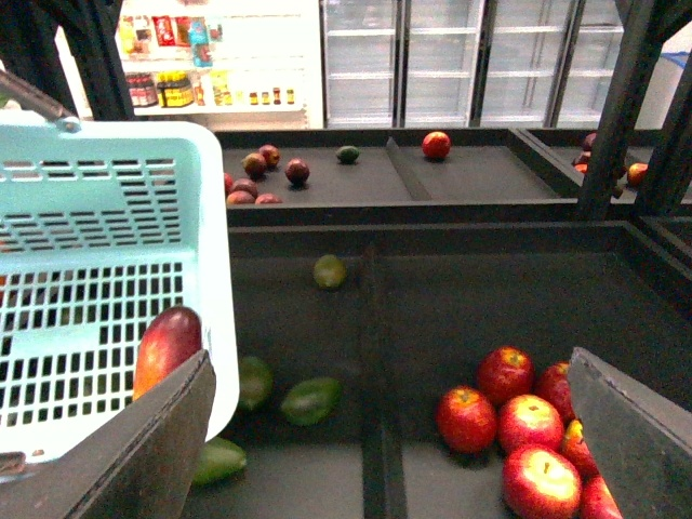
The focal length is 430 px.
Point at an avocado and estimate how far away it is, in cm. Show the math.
Pixel: (311, 401)
Endpoints: (283, 415), (339, 386)
Size in pixels = sqrt((339 - 283)^2 + (415 - 386)^2) = 63 px
Physical size: about 8.5 cm
Depth = focal length * physical size / size in pixels = 430 * 8.5 / 63 = 58.0 cm
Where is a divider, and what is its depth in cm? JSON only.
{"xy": [373, 378], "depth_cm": 64.3}
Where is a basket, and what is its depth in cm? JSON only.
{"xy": [109, 261], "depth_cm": 51.2}
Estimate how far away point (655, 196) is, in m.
0.922
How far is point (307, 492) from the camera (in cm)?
52.0
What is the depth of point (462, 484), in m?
0.521
